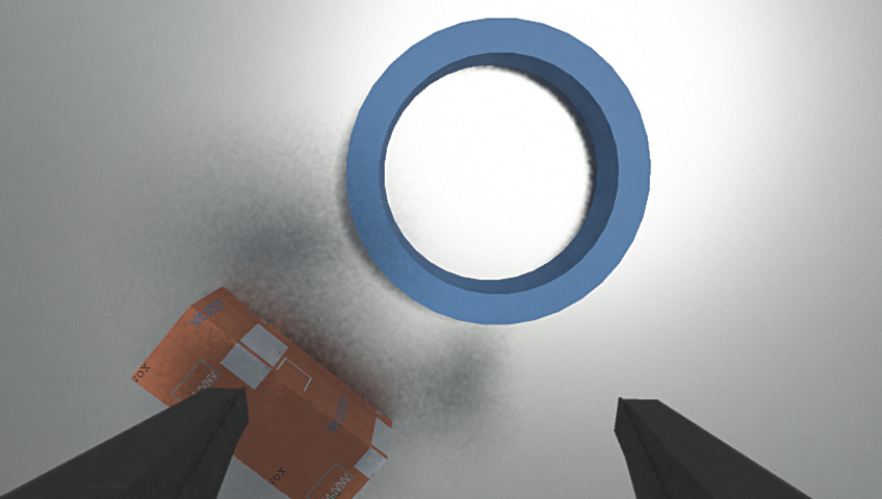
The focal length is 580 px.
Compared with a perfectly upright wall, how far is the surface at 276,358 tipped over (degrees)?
0 deg

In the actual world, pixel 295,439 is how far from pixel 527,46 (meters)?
0.144 metres

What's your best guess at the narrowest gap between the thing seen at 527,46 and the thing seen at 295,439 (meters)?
0.045 metres

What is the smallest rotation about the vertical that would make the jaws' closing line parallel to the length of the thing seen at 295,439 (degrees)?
40 deg

